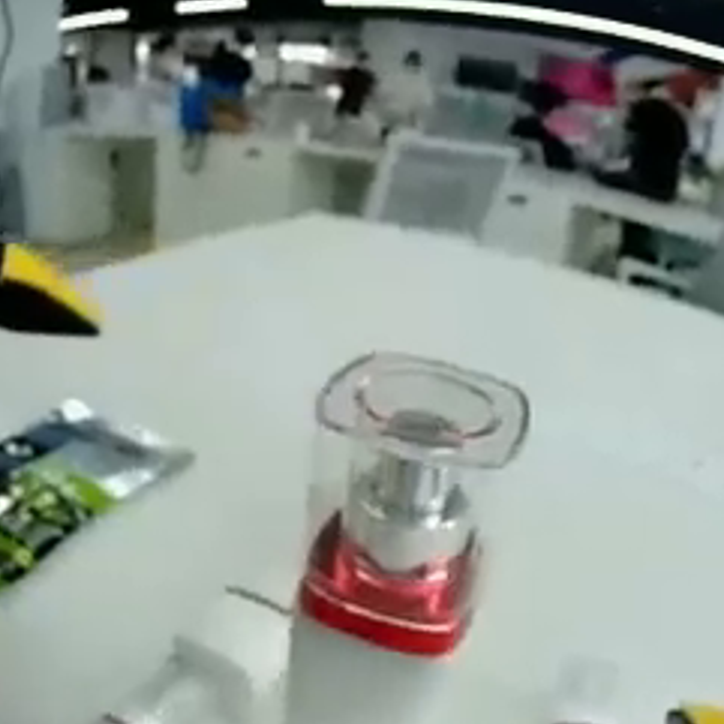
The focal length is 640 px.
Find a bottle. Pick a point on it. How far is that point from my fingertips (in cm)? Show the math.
Where the fingertips would meet: pixel (346, 677), depth ≈ 12.8 cm
Bottle: pixel (419, 431), depth ≈ 11.2 cm
Ahead = object depth - fingertip depth = 11.2 - 12.8 = -1.6 cm
Right of the fingertips ≈ 1.1 cm
Down from the fingertips ≈ -5.3 cm
Straight-line distance = √(ahead² + right² + down²) = √((-1.6)² + 1.1² + (-5.3)²) = 5.6 cm
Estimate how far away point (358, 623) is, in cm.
12.3
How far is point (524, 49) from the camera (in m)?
3.732
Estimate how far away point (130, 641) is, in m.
0.260
